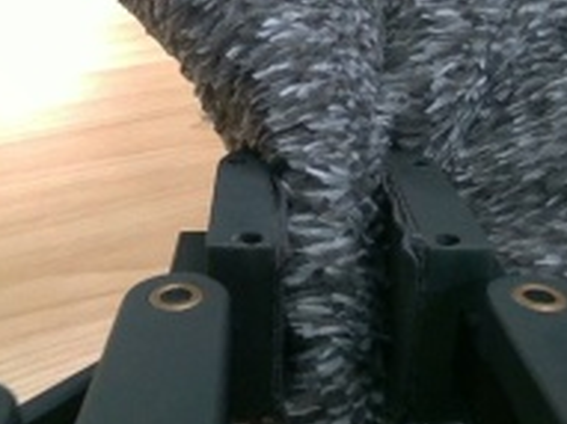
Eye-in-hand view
The z-distance from the camera to the spot at pixel (336, 312) is 0.093 m.
The straight-line distance between the spot at pixel (381, 383) and the spot at pixel (473, 286) is 0.021 m.
Depth-wise, the spot at pixel (90, 300) exceeds the spot at pixel (473, 286) by 0.139 m.
In this image, the depth of the spot at pixel (313, 292) is roughly 0.093 m.
The distance from the camera to the spot at pixel (553, 173) is 0.110 m.
In camera coordinates, the spot at pixel (482, 274) has a depth of 0.083 m.
From where the picture was taken, the spot at pixel (381, 383) is about 0.094 m away.
The Euclidean distance from the spot at pixel (90, 300) to the spot at pixel (482, 274) measures 0.168 m.
